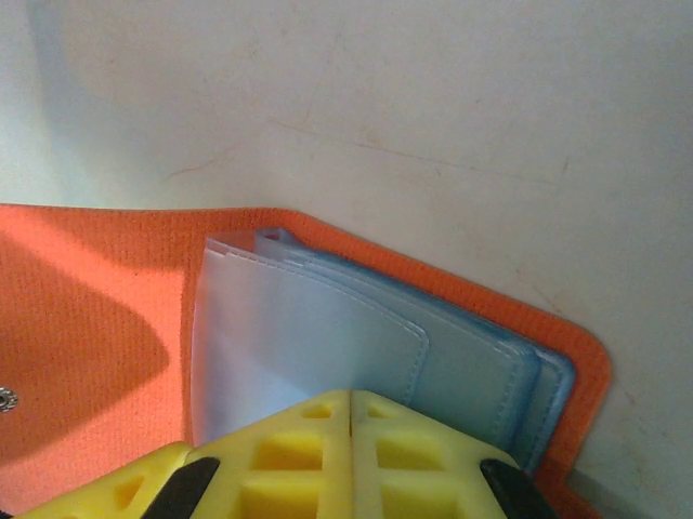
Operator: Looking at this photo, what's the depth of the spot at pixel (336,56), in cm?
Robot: 8cm
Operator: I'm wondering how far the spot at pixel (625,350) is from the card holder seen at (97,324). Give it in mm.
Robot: 123mm
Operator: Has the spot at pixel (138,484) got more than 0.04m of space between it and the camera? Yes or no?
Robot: yes
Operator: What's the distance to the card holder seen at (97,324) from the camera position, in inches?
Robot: 5in
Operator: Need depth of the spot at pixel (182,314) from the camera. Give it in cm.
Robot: 12cm
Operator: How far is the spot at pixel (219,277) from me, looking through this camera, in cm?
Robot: 11cm
